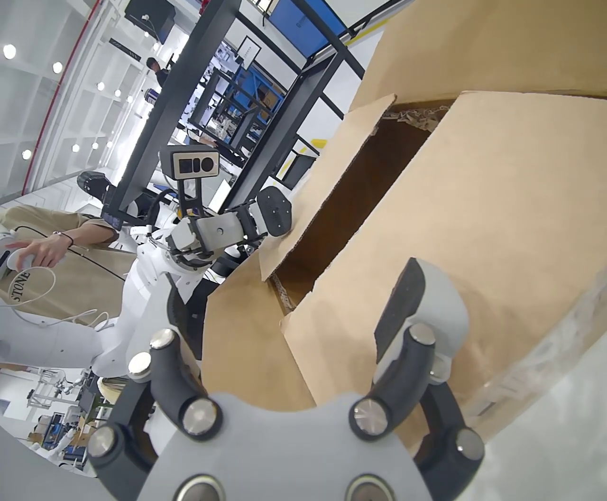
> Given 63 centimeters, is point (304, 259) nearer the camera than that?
yes
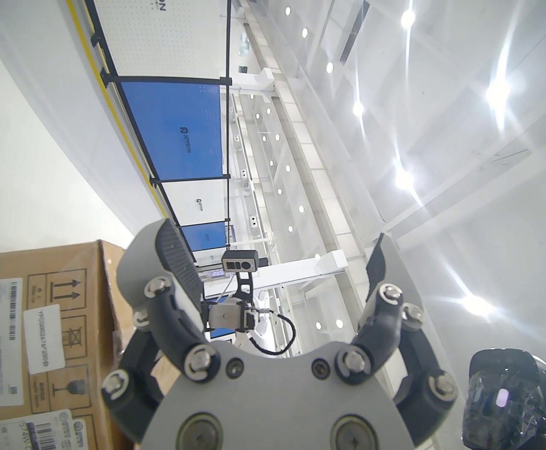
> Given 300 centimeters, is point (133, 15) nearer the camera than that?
yes
